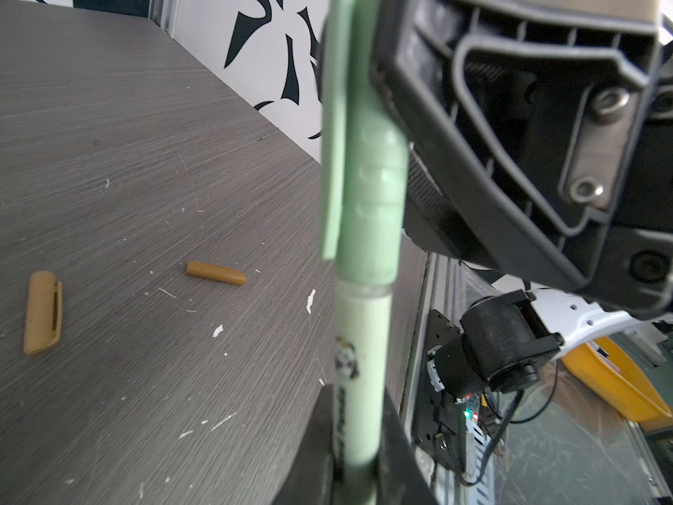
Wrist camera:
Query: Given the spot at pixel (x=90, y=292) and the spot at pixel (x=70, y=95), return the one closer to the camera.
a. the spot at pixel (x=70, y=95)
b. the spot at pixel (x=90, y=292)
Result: b
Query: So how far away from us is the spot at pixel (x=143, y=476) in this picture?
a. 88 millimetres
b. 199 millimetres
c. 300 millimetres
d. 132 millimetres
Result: b
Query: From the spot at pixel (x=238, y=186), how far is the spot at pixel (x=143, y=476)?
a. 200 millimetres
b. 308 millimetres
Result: b
